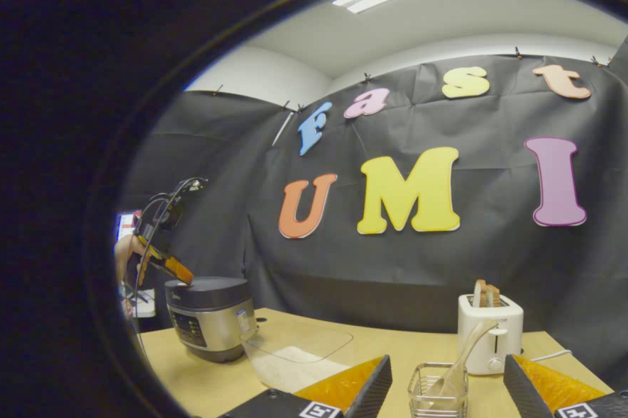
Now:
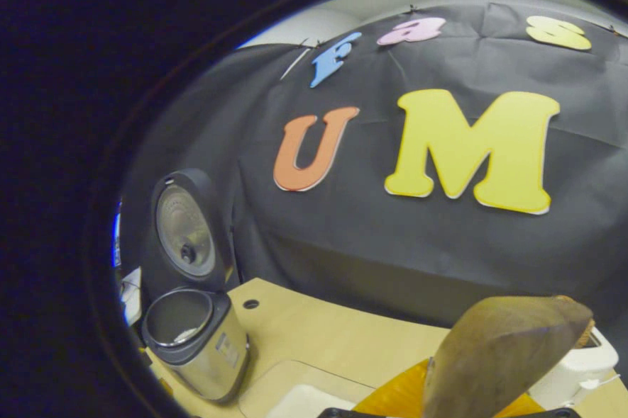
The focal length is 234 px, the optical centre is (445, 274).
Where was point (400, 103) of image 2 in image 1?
[362, 169]
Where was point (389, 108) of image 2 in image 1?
[356, 174]
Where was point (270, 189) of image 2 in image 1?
[277, 237]
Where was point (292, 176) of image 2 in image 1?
[293, 227]
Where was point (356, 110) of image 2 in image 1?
[335, 176]
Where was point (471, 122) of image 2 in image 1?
[405, 178]
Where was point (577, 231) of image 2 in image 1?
[484, 234]
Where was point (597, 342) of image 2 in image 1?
[506, 304]
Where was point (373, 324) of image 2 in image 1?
[354, 330]
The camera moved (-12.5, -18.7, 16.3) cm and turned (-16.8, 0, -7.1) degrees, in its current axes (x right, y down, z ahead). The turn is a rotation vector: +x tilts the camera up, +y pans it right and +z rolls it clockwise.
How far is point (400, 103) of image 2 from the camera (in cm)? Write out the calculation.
In image 1: (362, 169)
Lens distortion: too large to triangulate
Estimated depth ≈ 40.7 cm
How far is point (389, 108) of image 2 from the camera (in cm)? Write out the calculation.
In image 1: (356, 174)
Lens distortion: too large to triangulate
Estimated depth ≈ 42.1 cm
